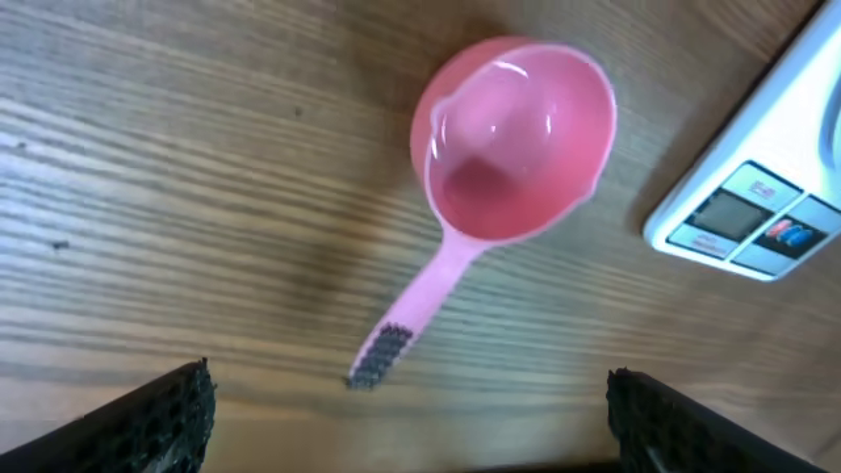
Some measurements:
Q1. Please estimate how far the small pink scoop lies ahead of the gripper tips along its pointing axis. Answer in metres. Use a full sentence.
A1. Ignoring sideways offset, the small pink scoop is ahead of the fingertips along the tool axis by 0.11 metres.

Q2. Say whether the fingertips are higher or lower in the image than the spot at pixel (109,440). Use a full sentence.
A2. The fingertips are higher in the image.

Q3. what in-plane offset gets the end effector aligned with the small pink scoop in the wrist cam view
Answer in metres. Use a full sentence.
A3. Centering the claw on the small pink scoop means moving it 0.04 metres right and 0.04 metres up.

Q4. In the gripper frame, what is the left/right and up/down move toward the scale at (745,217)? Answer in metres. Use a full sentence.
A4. To center the scale at (745,217) on the tool axis, the gripper moves 0.18 metres right and 0.02 metres down.

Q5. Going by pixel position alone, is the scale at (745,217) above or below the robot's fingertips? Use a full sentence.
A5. The scale at (745,217) appears above the robot's fingertips in the 2D image.

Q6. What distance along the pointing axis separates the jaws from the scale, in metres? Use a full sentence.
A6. The gripper's remaining advance to be level with the scale is 0.15 metres.

